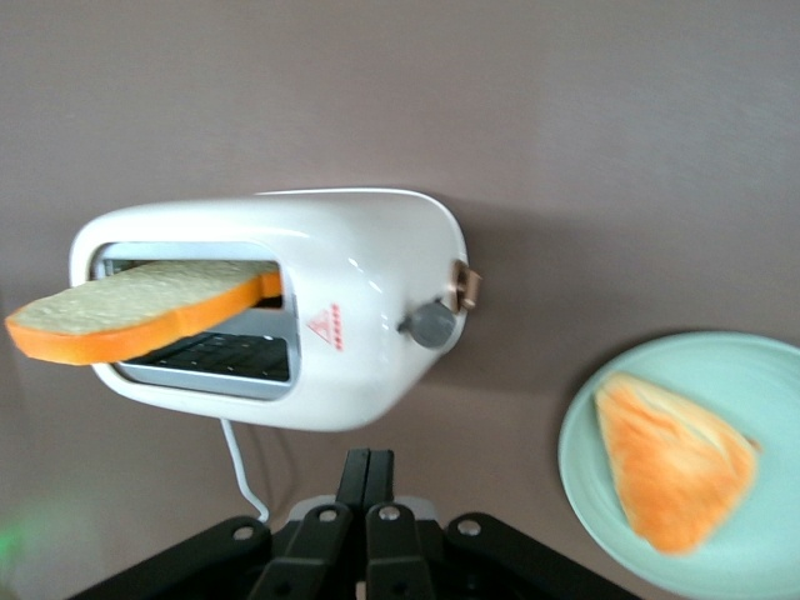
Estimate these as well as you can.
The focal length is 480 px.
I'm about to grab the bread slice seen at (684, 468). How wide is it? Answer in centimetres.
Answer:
Close to 11.0 cm.
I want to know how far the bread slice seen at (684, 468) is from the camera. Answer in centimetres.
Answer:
30.7 cm or so.
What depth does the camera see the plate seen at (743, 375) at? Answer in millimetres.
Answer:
I'd say 320 mm.
